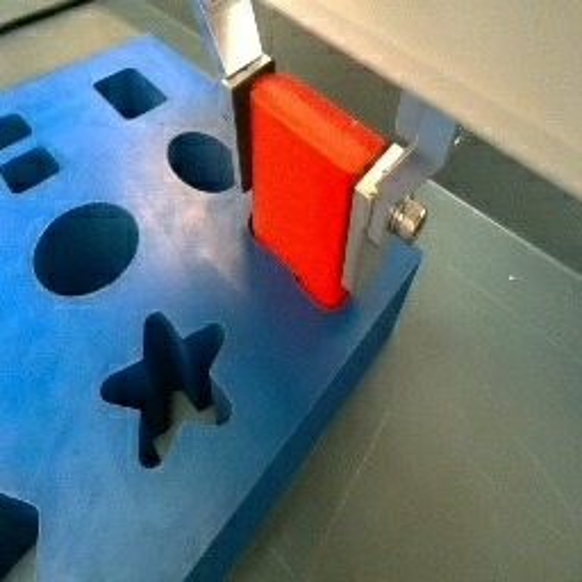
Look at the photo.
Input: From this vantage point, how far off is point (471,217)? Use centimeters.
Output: 26.8 cm.
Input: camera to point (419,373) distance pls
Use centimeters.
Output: 20.0 cm.
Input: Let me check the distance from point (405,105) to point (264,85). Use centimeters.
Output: 5.1 cm.
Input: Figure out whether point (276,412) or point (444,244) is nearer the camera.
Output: Point (276,412).
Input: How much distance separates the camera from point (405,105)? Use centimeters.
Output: 9.9 cm.
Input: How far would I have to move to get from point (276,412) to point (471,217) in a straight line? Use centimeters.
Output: 21.8 cm.
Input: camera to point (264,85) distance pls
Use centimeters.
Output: 12.4 cm.
